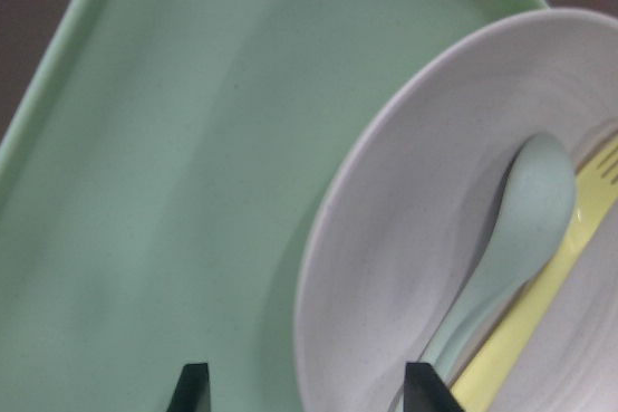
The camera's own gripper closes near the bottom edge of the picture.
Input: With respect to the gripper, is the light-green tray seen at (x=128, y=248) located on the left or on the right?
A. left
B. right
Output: A. left
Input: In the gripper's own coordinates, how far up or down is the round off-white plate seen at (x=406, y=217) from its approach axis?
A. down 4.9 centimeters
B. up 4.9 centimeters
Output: B. up 4.9 centimeters
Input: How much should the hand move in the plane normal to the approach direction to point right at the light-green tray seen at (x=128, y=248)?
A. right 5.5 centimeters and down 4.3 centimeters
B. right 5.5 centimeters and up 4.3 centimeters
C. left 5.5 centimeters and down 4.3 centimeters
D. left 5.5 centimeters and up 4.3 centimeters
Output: D. left 5.5 centimeters and up 4.3 centimeters
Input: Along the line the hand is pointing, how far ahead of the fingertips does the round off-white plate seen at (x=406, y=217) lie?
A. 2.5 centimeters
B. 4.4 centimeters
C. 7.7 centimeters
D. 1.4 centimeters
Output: B. 4.4 centimeters
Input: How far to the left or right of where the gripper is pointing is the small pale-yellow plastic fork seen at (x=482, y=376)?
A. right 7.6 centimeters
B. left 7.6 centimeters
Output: A. right 7.6 centimeters
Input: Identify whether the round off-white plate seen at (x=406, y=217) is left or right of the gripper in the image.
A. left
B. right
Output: B. right
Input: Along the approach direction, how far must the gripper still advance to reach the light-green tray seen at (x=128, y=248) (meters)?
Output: 0.007 meters
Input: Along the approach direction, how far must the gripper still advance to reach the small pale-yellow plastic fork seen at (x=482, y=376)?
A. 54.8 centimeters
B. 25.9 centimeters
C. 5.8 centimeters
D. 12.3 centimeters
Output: C. 5.8 centimeters
